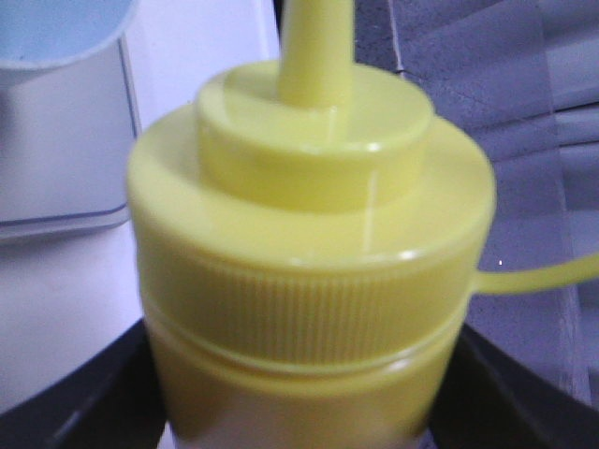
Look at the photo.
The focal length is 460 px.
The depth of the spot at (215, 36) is 30.2 cm.
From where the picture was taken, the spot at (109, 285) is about 22.5 cm away.
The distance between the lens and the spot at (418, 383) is 7.6 cm.
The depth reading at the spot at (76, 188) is 18.1 cm.
